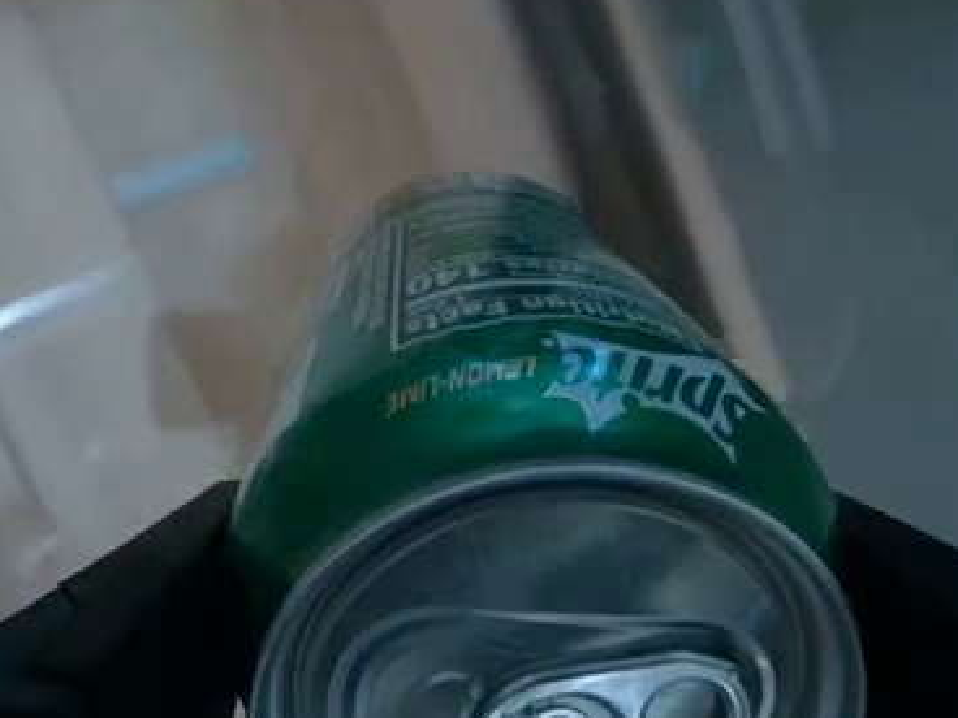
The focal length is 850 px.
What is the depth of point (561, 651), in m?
0.073
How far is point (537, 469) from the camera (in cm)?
6.7
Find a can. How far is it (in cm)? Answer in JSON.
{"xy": [529, 534], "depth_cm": 7.0}
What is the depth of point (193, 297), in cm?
25.3
